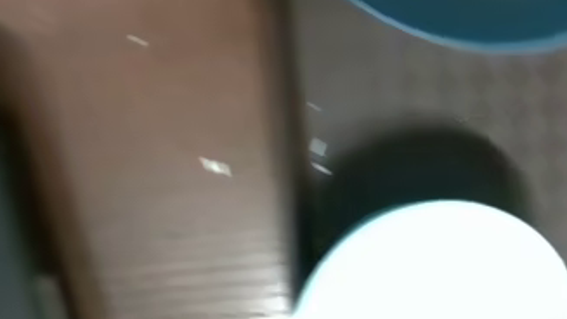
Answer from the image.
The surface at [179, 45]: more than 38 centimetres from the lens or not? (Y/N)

N

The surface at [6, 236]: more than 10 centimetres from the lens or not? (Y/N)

Y

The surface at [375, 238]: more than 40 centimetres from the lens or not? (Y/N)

N

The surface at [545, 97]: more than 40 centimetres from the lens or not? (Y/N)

N

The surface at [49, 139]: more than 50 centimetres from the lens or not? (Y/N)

N

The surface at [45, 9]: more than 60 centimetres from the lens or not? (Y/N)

N

